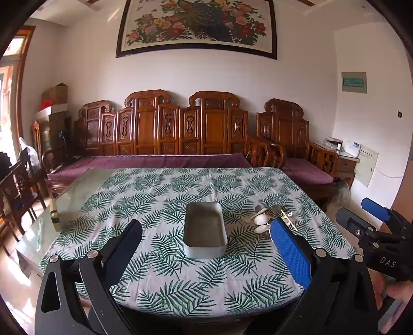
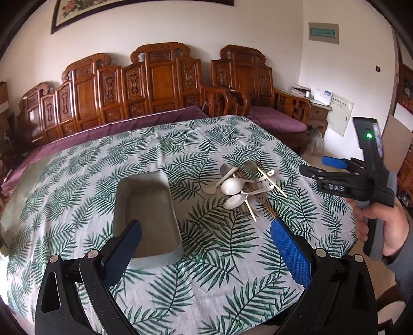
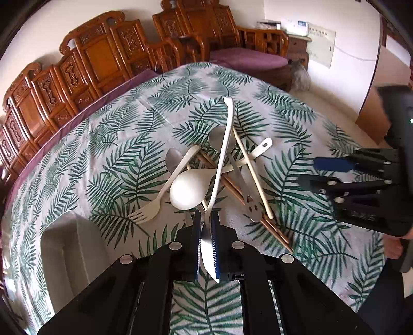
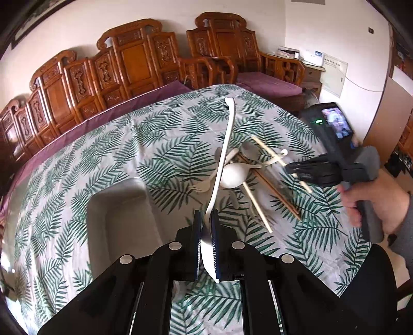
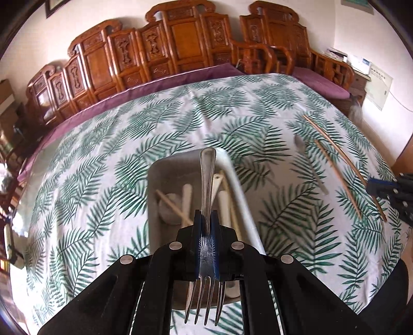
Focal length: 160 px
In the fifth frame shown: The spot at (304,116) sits 1.2 ft from the camera.
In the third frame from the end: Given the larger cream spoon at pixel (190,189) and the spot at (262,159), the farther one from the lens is the spot at (262,159).
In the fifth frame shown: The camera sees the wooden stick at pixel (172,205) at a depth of 0.7 ft.
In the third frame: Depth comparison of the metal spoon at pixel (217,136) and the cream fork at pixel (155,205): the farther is the metal spoon.
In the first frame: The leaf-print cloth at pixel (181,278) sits 1.1 ft from the camera.
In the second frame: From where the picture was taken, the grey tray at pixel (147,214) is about 1.1 ft away.
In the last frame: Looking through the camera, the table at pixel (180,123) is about 1.2 ft away.
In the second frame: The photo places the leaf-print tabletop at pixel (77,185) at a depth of 1.3 ft.
